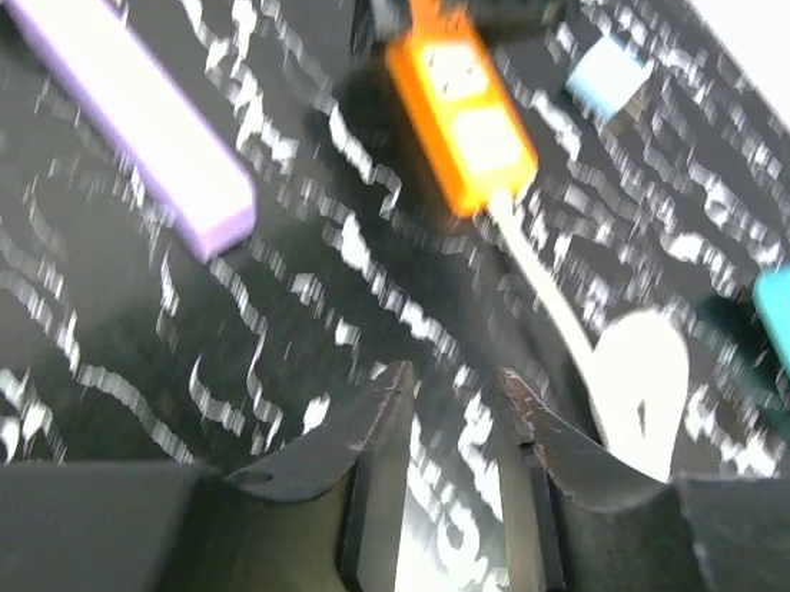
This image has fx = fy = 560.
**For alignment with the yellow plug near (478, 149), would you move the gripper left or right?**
Right.

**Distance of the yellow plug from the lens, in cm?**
About 33.2 centimeters.

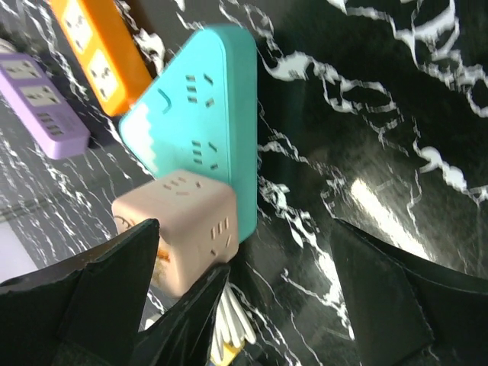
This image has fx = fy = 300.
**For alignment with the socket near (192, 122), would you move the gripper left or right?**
Left.

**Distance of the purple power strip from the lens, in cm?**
About 36.4 centimeters.

